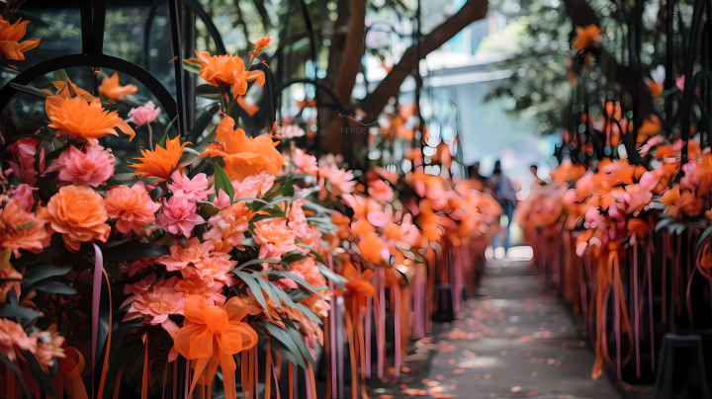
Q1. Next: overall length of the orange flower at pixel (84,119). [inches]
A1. ~5.4 inches

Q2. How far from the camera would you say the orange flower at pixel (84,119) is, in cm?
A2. ~104.7 centimetres

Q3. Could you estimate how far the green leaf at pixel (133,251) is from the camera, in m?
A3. ~1.044 metres

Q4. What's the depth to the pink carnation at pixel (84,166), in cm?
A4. ~102.1 centimetres

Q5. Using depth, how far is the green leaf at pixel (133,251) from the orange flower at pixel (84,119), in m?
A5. ~0.206 metres

